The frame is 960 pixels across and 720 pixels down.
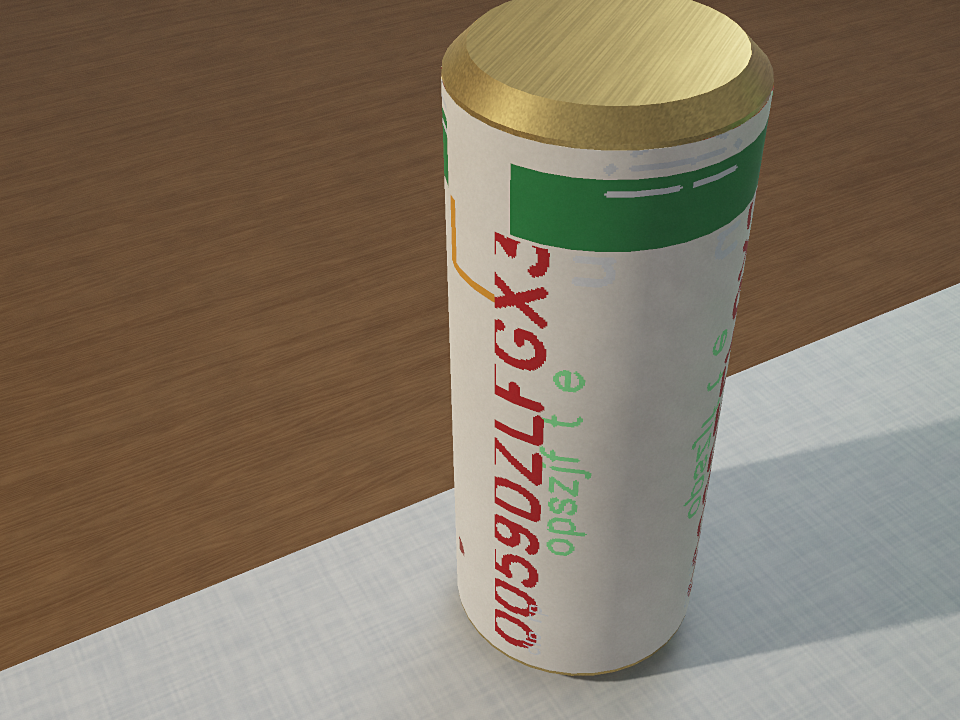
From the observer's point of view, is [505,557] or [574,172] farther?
[505,557]

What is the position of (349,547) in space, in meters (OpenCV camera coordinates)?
(-0.031, 0.045, 0.279)

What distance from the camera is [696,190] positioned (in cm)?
17.3

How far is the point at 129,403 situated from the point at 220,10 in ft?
4.809

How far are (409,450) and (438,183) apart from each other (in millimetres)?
729

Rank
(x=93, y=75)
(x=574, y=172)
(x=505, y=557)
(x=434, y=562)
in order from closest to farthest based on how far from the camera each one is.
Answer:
(x=574, y=172)
(x=505, y=557)
(x=434, y=562)
(x=93, y=75)

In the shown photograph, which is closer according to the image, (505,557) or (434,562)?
(505,557)

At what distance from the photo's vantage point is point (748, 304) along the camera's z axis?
1877 mm

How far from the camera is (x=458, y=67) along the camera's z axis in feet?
0.592

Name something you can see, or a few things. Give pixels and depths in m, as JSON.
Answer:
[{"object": "can", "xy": [592, 311], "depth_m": 0.184}]

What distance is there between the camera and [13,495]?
61.29 inches

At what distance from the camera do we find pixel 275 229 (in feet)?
6.770

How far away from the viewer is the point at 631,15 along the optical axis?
0.627 ft

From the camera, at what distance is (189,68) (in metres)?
2.581

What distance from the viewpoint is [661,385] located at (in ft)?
0.645

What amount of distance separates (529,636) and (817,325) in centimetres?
168.0

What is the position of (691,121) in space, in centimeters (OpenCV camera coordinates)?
(3.1, -3.5, 16.7)

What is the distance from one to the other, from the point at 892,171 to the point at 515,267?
7.188 feet
